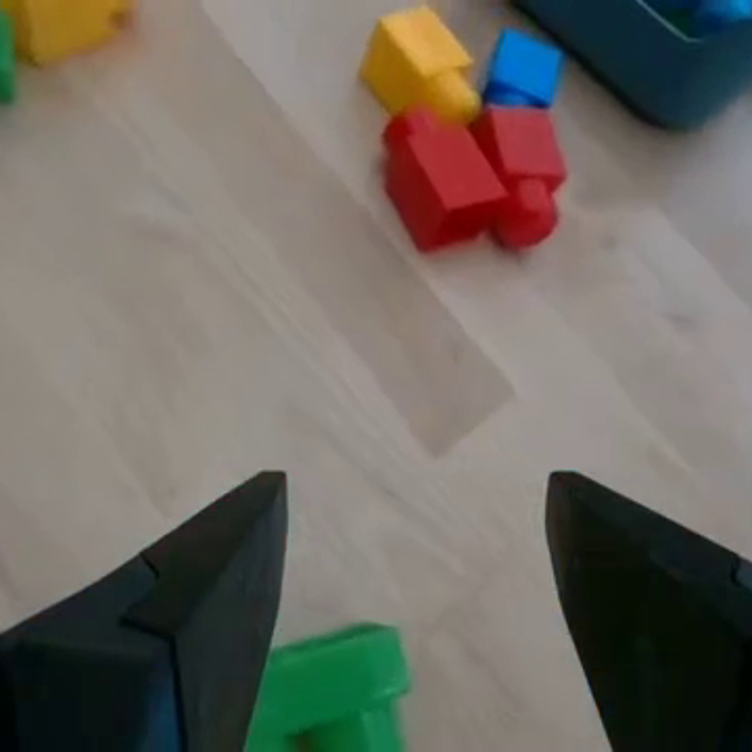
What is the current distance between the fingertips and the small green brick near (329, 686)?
0.102 m
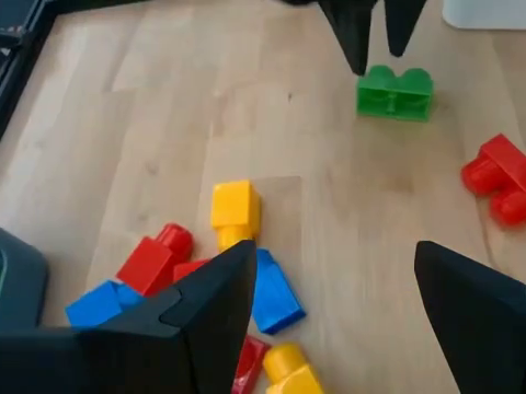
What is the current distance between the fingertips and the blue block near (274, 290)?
0.144 m
